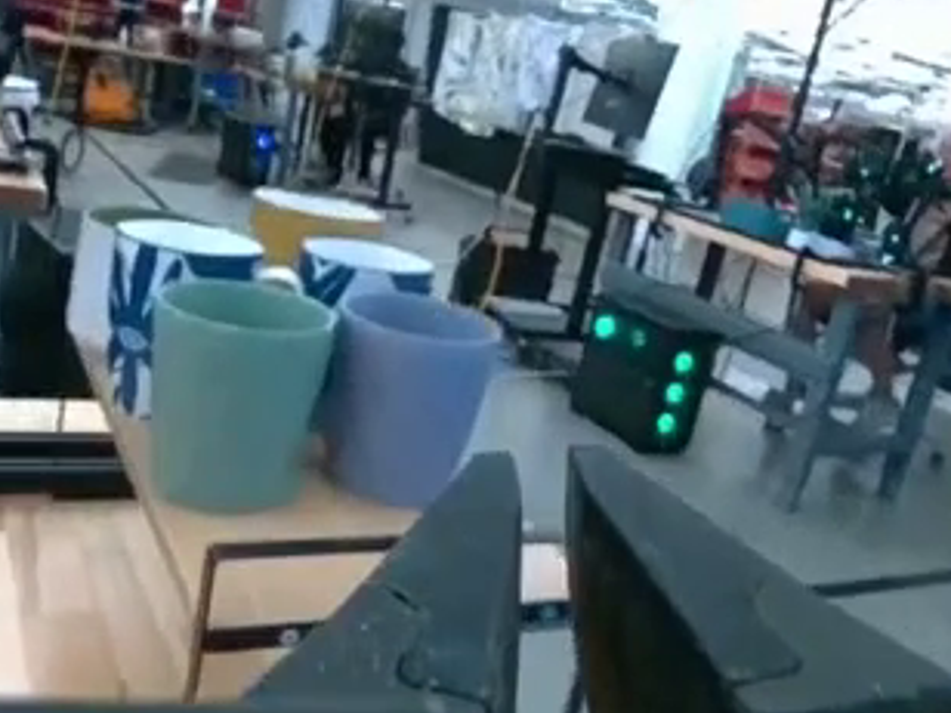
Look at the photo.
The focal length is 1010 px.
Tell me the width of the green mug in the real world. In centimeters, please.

about 7.7 centimetres

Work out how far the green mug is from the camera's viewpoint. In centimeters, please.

about 46.9 centimetres

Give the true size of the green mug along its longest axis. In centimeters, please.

about 12.1 centimetres

